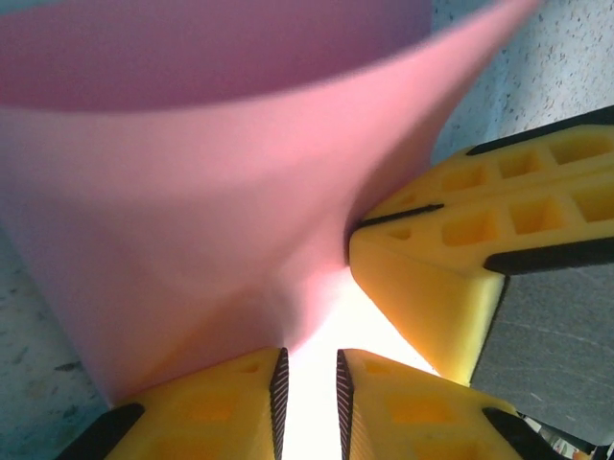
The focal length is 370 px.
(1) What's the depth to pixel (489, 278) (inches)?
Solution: 2.5 inches
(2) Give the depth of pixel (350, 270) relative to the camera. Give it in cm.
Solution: 9.8 centimeters
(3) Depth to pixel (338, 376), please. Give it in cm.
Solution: 9.2 centimeters
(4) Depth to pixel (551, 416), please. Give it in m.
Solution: 0.078 meters
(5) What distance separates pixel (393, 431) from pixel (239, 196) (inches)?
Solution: 1.8 inches
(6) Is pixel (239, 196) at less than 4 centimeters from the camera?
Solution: no
